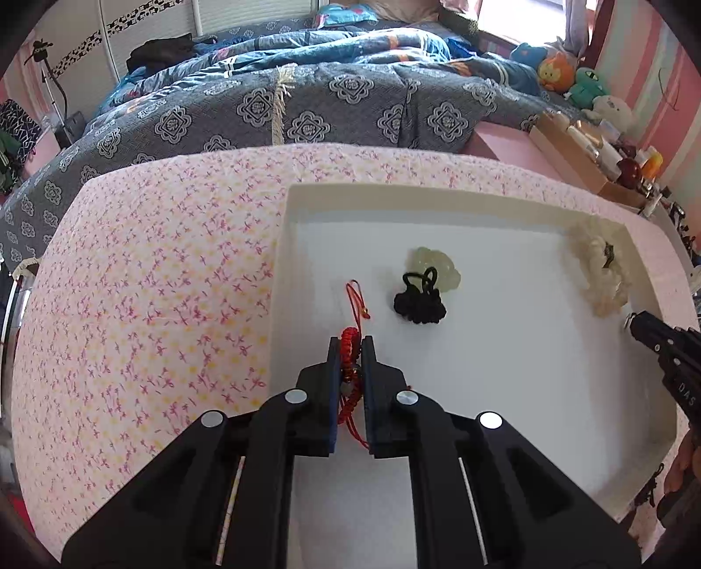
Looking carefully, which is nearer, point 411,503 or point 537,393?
point 411,503

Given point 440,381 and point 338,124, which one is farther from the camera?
point 338,124

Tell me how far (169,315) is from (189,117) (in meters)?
0.441

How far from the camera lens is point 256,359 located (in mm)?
132

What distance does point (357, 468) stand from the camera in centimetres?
10.6

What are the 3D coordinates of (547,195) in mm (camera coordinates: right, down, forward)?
(206, -87, 217)

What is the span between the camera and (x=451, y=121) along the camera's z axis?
1.457 feet

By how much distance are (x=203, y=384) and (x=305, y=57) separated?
1.088 m

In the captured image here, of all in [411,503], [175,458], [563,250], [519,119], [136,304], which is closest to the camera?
[175,458]

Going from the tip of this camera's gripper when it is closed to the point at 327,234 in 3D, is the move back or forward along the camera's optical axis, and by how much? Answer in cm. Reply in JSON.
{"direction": "forward", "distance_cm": 3.7}

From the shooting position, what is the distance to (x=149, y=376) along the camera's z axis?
11.9cm

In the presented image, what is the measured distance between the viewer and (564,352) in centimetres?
13.8

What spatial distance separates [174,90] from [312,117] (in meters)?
0.865

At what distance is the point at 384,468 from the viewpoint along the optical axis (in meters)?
0.107

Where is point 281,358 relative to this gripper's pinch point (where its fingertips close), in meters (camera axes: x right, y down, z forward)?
(-0.035, 0.005, 0.001)

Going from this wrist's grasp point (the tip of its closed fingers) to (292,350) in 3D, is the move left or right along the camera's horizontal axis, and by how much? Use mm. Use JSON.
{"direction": "left", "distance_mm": 29}

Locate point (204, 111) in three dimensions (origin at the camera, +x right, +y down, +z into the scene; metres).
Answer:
(-0.267, -0.309, 0.375)

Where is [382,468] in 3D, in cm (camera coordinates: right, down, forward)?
(1.6, 9.1, 10.7)

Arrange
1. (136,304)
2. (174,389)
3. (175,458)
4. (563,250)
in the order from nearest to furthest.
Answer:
1. (175,458)
2. (174,389)
3. (136,304)
4. (563,250)

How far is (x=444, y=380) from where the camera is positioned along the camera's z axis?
130mm

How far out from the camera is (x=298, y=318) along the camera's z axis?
14.2 centimetres

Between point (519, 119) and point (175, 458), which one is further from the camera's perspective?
point (519, 119)

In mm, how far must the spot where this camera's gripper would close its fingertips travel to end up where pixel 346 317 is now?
20

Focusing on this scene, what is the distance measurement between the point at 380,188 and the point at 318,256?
0.055m

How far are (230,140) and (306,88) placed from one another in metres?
0.175

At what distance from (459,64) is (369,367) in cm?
84.8

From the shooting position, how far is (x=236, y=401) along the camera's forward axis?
0.120 m
